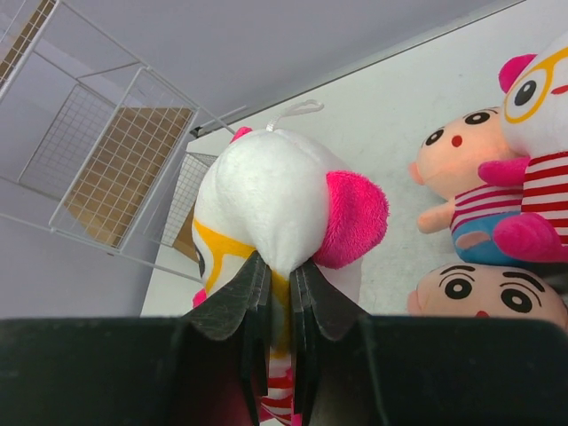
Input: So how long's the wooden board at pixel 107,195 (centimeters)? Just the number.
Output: 16.9
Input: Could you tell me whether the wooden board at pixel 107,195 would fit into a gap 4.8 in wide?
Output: Yes
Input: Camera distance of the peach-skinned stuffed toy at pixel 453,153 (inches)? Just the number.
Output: 13.8
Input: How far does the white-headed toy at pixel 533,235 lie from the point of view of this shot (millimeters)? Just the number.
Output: 266
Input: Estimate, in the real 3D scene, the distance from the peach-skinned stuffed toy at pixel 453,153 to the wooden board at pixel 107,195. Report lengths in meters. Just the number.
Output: 0.361
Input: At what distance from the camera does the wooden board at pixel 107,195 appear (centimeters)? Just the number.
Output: 36.9
